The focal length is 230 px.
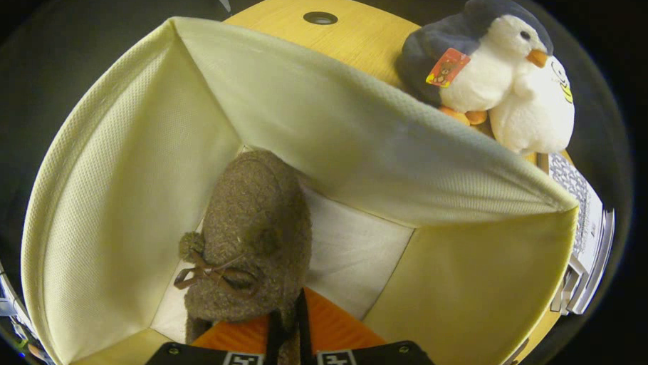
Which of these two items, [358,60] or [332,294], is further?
[358,60]

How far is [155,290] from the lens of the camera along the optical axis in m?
0.147

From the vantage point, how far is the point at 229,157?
0.180 m

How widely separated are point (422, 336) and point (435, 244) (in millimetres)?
81

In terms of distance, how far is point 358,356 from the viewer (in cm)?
5.9

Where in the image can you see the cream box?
(126, 169)

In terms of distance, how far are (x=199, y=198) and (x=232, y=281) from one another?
0.096 metres

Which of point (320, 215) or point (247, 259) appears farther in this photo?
point (320, 215)

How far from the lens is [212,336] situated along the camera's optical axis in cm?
7.0

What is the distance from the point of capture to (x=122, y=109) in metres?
0.065

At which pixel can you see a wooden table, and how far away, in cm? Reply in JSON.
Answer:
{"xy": [354, 30], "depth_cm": 30.5}

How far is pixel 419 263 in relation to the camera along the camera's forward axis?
171 millimetres

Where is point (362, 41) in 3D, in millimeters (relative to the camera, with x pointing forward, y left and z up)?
(296, -69, 249)

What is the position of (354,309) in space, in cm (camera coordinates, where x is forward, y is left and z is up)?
(18.9, -3.3, -13.5)

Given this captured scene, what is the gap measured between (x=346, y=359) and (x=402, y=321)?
10.7cm

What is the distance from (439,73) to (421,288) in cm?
21.2

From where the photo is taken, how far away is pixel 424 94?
0.822 feet

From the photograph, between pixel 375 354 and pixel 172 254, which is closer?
pixel 375 354

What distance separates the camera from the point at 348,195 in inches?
7.06
